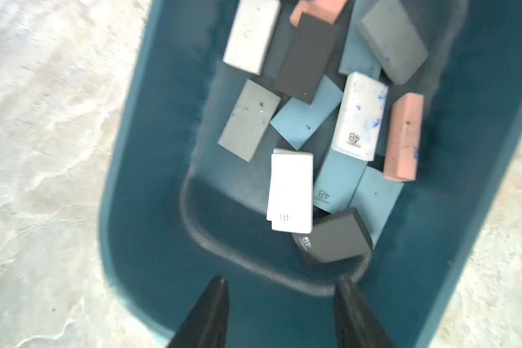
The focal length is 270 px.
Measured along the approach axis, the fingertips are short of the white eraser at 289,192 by 7 cm.
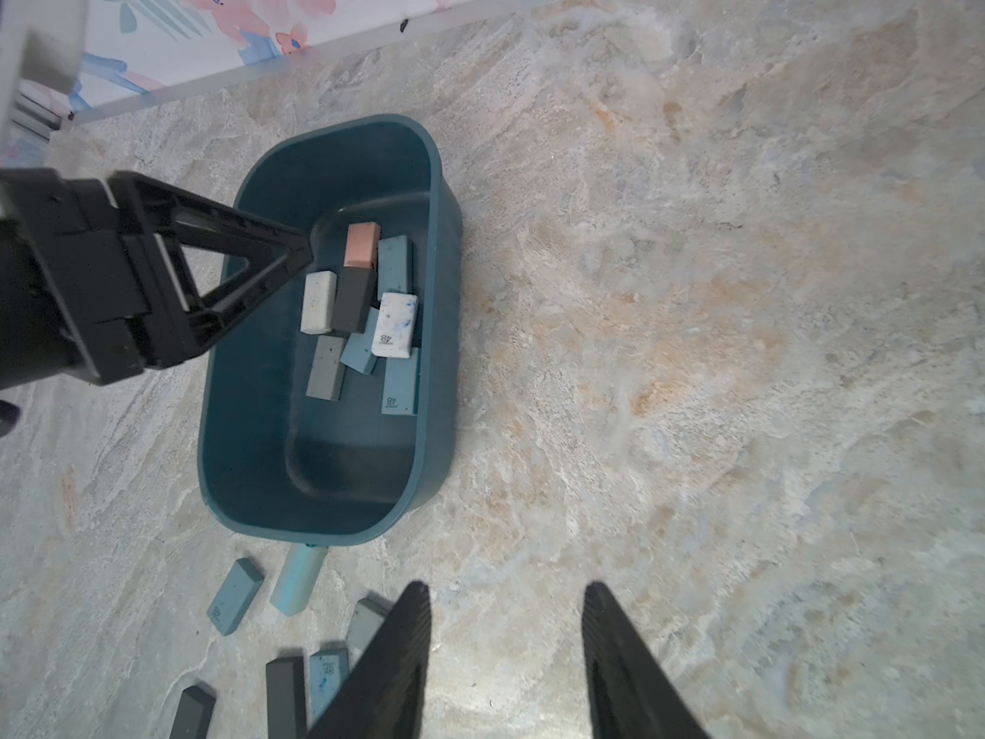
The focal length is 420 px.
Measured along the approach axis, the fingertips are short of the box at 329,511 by 14 cm.
